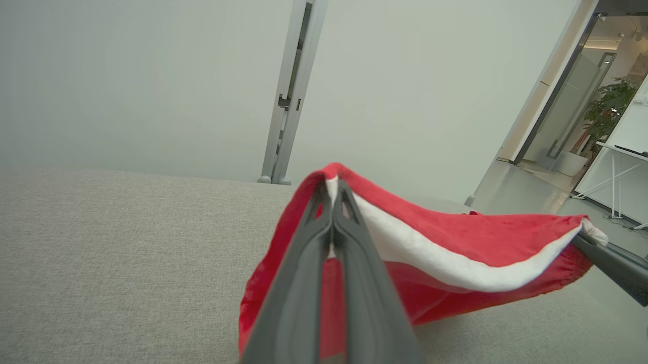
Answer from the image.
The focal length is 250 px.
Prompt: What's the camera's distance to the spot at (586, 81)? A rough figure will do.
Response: 327 centimetres

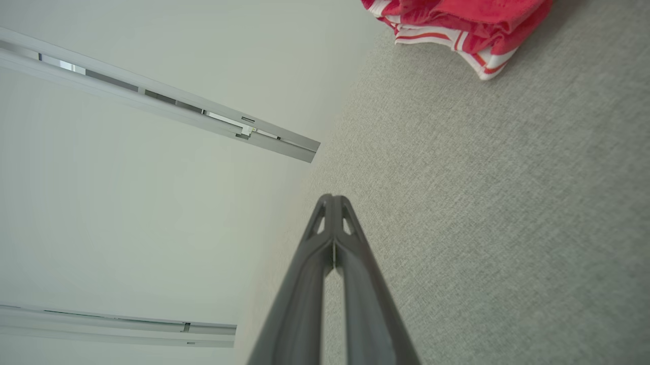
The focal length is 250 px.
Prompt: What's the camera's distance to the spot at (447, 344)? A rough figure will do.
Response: 14 centimetres

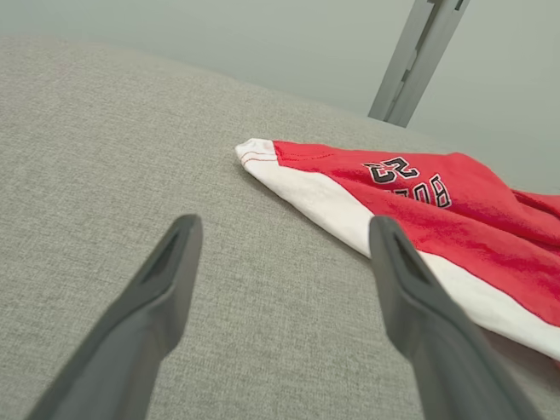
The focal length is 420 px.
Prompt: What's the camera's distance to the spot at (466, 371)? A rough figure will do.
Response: 7 centimetres

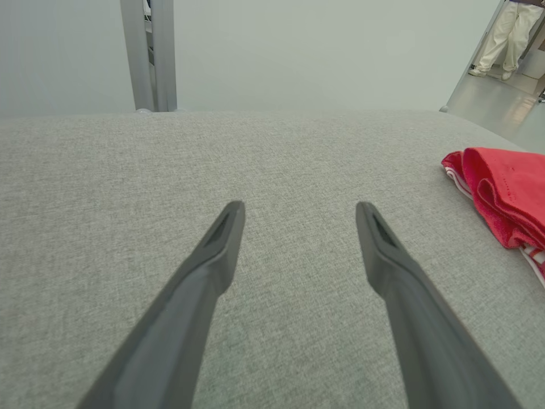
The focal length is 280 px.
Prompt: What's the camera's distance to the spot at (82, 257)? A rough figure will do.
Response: 14 centimetres

